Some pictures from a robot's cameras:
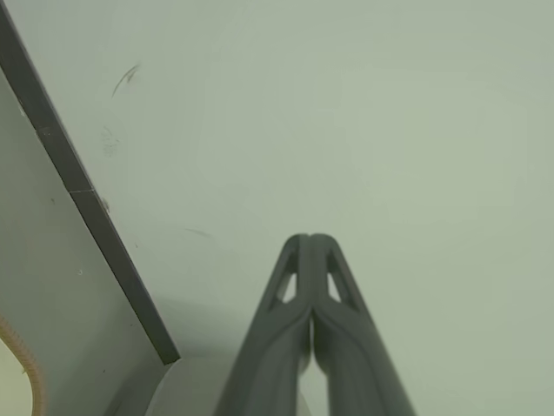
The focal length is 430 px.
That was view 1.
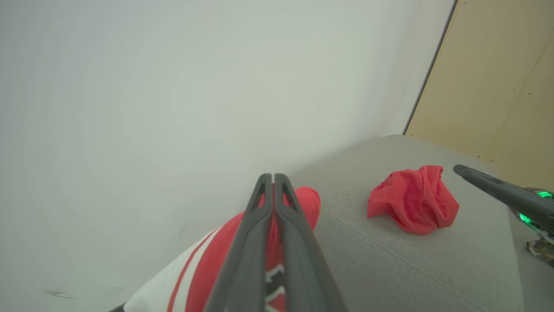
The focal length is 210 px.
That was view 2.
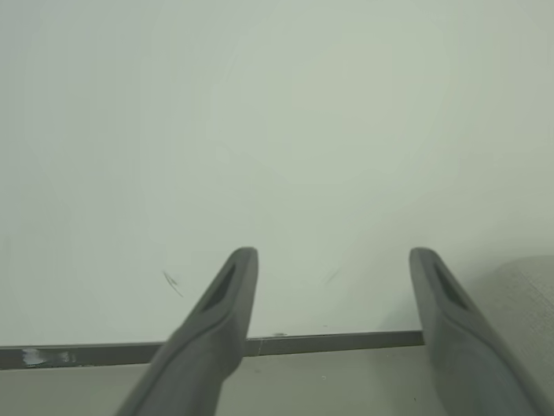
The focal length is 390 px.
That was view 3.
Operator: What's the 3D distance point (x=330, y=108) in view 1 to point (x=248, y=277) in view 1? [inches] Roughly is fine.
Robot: 13 in
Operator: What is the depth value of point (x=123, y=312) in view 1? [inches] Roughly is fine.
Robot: 32 in
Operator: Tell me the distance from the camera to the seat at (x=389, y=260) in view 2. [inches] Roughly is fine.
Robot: 15 in
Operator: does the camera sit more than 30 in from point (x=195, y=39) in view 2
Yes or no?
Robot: no
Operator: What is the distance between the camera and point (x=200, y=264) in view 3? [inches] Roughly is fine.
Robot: 23 in
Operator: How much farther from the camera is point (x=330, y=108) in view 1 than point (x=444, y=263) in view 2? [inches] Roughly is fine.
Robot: 7 in
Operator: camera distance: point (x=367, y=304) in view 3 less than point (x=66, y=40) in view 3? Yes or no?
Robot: no
